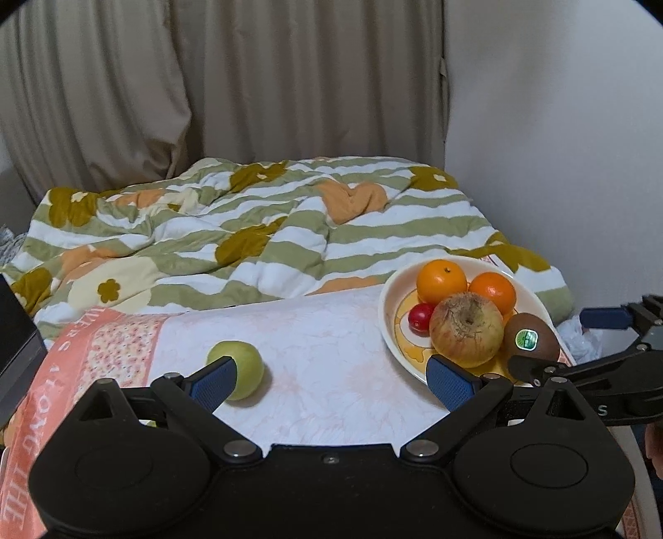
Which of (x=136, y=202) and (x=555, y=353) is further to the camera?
(x=136, y=202)

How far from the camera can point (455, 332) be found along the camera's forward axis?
0.254 metres

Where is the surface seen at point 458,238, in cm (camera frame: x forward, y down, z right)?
(76.6, -13.4, 33.4)

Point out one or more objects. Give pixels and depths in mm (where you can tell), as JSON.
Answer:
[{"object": "striped flowered quilt", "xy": [265, 231]}, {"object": "dark box", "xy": [15, 344]}, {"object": "small red fruit", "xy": [421, 317], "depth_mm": 308}, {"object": "brown kiwi", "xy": [530, 338], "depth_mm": 232}, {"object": "crumpled white bag", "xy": [580, 338], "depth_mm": 599}, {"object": "green fruit", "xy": [242, 368]}]

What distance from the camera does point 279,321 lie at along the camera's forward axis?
346 mm

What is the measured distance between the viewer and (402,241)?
76.7 centimetres

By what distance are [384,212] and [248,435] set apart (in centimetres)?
75.5

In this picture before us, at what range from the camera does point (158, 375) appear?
0.289 meters

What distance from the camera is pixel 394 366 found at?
0.974ft

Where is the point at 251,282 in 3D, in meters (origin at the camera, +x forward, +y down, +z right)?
(0.607, -0.012, -0.161)

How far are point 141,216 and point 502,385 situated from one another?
3.498 ft

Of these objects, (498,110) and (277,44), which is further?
(277,44)

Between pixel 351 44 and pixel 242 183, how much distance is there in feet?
2.451

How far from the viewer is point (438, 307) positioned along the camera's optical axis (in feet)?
0.908

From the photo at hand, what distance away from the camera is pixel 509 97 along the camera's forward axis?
73.5cm

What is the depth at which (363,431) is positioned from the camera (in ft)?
0.814

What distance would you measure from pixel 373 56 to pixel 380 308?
4.124ft

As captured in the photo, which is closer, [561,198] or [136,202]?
[561,198]
